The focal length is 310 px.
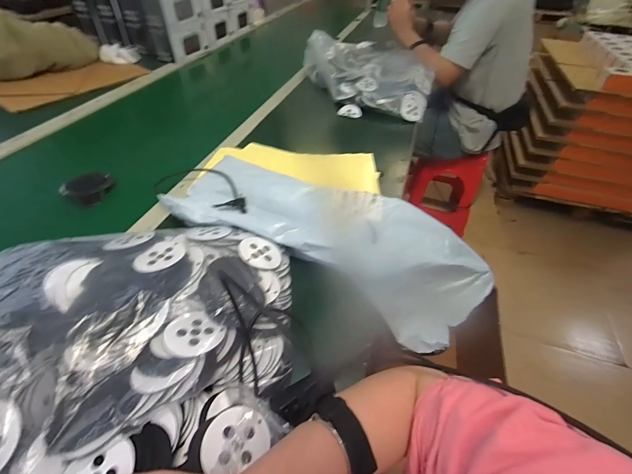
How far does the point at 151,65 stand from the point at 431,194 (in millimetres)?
1333

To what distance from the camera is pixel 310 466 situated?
0.247 m

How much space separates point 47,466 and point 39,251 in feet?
0.836

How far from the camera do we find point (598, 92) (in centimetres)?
129.1

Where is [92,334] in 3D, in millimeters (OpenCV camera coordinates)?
(-223, 97, 306)

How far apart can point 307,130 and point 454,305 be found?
836 mm

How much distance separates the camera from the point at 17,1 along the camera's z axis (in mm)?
1459

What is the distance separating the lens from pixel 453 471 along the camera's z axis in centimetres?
23.5

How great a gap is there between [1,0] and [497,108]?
7.884 ft

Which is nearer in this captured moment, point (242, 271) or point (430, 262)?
point (242, 271)

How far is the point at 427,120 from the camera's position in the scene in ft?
4.089

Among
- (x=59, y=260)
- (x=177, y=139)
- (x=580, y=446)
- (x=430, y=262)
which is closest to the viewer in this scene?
(x=580, y=446)

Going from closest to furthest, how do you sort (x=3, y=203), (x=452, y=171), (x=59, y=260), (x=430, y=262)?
(x=59, y=260)
(x=430, y=262)
(x=3, y=203)
(x=452, y=171)

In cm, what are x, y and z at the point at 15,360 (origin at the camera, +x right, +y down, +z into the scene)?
(-28.2, 11.6, 28.7)

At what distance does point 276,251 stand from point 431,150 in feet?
3.461

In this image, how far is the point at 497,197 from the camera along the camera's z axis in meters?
1.785

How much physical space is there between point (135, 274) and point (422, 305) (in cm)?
40.1

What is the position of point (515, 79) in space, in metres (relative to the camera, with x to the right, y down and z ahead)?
(0.703, -0.552, 1.074)

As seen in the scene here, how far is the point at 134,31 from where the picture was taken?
1.086 meters

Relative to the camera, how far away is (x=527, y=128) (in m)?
1.552

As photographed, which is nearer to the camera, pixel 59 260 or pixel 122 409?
pixel 122 409

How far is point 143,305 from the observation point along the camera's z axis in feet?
1.084

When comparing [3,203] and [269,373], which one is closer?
[269,373]
